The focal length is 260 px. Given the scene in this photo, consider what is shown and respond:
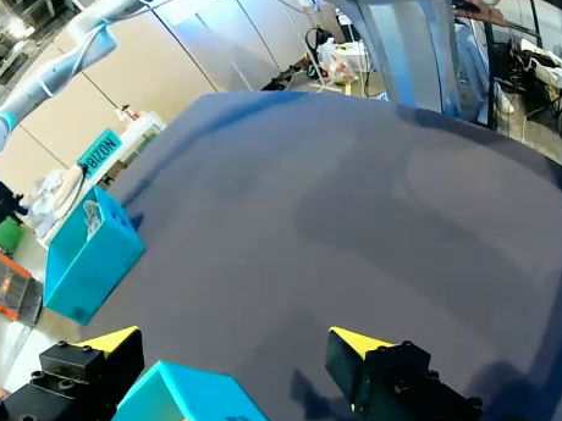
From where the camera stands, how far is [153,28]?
64.49 inches

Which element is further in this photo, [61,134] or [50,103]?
[61,134]

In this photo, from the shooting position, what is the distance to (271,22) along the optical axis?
2267 millimetres

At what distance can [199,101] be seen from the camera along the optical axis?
3.740 ft

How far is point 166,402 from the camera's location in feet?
0.771

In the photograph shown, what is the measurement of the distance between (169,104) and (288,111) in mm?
1877

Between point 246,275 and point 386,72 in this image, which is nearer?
point 246,275

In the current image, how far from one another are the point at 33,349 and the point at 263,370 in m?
3.866

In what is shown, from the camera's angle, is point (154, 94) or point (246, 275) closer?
point (246, 275)

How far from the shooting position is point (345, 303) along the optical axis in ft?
1.075

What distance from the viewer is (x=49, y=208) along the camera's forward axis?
0.464 meters

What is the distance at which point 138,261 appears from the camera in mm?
567

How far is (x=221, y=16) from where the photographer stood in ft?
6.357

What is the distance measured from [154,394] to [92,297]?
1.450 ft

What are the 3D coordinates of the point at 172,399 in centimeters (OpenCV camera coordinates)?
(-12.8, 24.0, 24.1)

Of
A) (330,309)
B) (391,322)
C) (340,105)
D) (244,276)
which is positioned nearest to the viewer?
(391,322)

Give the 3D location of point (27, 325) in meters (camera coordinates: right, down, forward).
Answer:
(-3.605, 1.613, 2.072)

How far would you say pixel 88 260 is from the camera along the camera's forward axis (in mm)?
473

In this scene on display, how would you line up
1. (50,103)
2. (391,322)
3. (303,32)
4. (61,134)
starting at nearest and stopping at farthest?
(391,322) < (50,103) < (61,134) < (303,32)

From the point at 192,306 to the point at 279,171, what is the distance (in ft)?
1.072

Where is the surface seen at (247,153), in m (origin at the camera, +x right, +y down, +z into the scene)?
(-0.083, -0.148, 0.650)

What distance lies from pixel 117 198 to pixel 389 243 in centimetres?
96.4

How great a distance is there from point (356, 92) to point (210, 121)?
1.658 m
